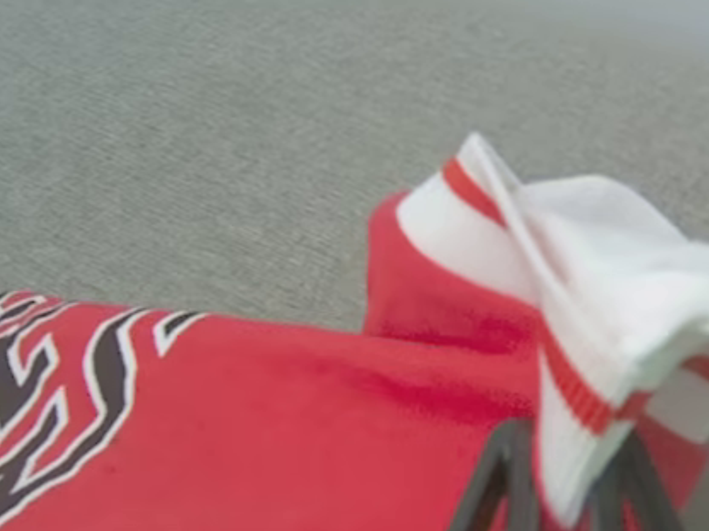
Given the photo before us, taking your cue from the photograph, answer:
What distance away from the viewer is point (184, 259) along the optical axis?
0.297 m

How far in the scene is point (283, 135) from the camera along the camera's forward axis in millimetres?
332

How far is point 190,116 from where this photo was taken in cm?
35.0

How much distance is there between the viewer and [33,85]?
384mm

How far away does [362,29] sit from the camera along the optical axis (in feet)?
1.245

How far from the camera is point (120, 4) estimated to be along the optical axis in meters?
0.421

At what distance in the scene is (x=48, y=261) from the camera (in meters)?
0.311

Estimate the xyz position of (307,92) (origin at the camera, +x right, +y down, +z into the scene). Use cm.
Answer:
(-1.6, -6.6, 35.0)

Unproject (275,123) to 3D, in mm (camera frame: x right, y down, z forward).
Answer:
(-27, -52, 338)

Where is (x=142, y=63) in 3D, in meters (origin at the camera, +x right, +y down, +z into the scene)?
(-0.082, -0.080, 0.381)

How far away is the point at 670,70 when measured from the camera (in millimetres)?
334

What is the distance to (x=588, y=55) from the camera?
346mm
